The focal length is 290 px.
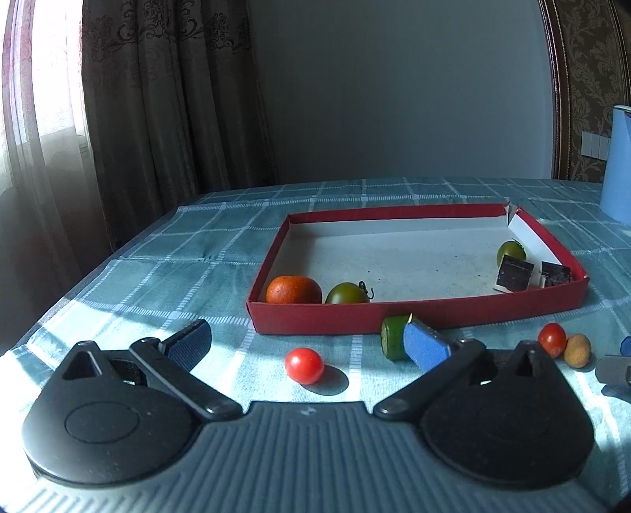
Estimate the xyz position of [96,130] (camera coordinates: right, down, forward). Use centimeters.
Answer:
(-58.2, -33.1, 60.5)

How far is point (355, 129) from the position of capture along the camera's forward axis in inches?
45.62

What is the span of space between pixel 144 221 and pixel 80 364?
0.90 meters

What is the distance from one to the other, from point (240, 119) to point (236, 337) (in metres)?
1.11

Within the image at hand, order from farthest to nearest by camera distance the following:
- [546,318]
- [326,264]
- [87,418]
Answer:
[326,264]
[546,318]
[87,418]

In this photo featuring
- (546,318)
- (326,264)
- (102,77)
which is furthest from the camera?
(102,77)

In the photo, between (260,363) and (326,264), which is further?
(326,264)

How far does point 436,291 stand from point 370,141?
1037mm

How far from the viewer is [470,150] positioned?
1.00 meters

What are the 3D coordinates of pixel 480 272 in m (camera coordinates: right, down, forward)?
(0.184, 0.022, 0.276)

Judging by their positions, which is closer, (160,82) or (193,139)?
(160,82)

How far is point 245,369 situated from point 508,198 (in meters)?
0.52

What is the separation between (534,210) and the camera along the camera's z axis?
39.8 centimetres

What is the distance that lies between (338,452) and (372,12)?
4.387ft

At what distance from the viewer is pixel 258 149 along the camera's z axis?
4.189ft

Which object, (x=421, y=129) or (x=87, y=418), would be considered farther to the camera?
(x=421, y=129)

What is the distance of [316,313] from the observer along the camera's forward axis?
21.7 centimetres

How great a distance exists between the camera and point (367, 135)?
45.36 inches

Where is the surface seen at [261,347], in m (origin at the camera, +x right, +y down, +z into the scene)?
(-0.038, 0.078, 0.229)

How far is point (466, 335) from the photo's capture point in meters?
0.21

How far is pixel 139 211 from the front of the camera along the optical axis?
828 mm

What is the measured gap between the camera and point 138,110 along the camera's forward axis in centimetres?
71.0

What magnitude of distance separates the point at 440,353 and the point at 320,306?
0.12 meters
